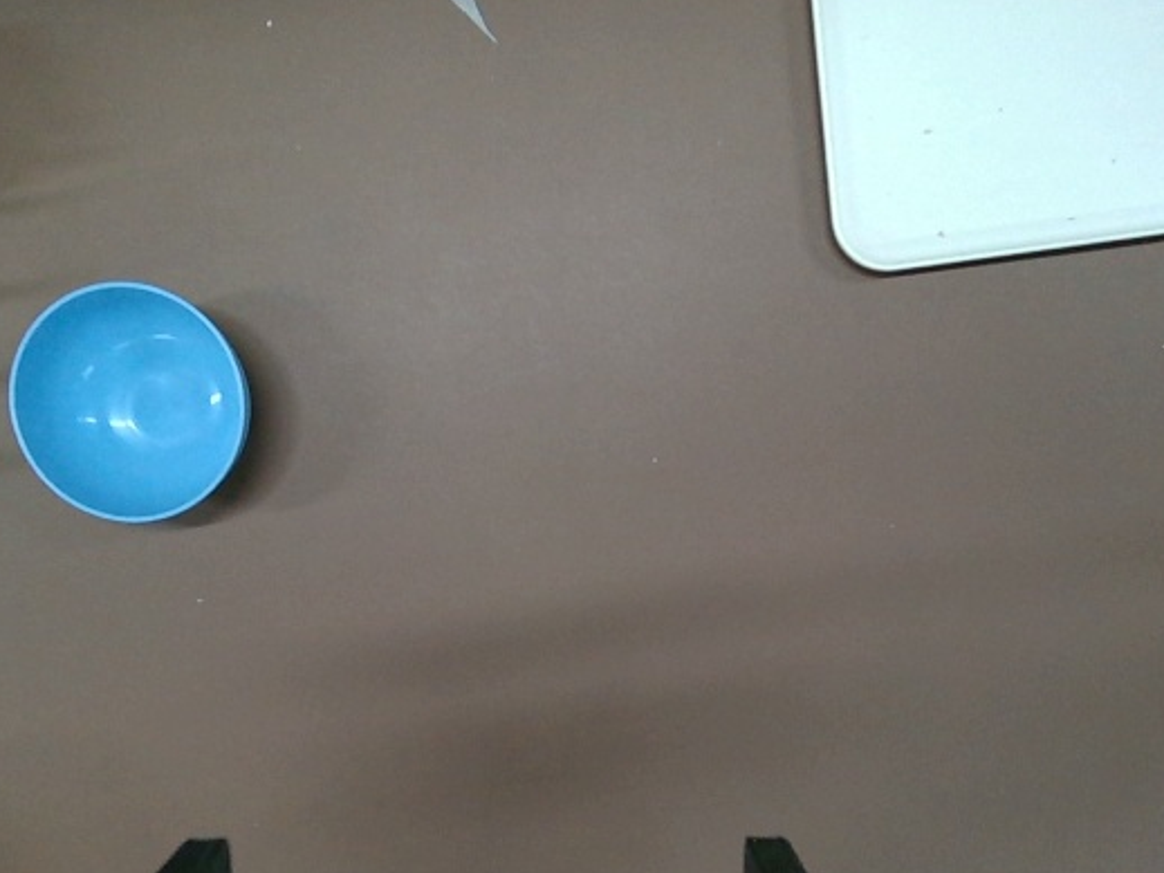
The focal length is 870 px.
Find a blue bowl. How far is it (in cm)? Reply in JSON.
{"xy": [126, 384], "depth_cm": 52.2}
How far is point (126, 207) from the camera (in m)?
0.526
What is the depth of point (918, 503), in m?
0.541
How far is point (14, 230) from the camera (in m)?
0.528
